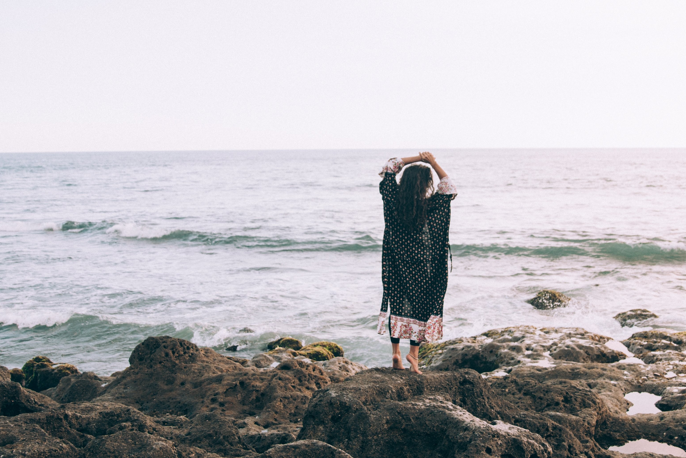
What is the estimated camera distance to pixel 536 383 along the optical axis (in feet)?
16.4

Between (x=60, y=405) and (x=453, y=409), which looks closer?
(x=453, y=409)

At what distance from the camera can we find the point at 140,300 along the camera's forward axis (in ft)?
42.3

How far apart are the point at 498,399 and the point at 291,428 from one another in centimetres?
172

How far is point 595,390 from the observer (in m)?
5.09

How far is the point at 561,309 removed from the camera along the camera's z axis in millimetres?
10580

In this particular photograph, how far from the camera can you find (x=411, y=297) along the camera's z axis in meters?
5.71

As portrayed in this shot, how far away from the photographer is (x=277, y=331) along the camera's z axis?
10.4 meters

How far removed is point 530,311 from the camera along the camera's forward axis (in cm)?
1060

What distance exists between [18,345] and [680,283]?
13.6 m

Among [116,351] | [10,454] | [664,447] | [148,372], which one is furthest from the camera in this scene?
[116,351]

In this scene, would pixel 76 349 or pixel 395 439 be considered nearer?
pixel 395 439

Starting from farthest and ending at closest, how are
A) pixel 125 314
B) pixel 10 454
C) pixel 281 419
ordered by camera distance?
pixel 125 314
pixel 281 419
pixel 10 454

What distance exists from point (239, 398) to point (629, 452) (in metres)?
3.54

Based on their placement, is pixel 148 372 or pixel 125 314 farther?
pixel 125 314

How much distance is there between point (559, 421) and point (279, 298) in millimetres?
9208

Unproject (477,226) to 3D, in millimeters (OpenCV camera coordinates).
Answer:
(5616, -87, 22620)

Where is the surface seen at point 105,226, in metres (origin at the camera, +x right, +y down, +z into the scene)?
(-10.02, -0.12, 25.68)

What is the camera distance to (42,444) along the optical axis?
12.2 ft

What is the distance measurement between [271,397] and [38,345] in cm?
648

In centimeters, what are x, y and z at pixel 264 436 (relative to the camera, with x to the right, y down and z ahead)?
(-59, 162, 455)

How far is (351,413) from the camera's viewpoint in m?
3.90

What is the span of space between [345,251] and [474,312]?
27.9ft
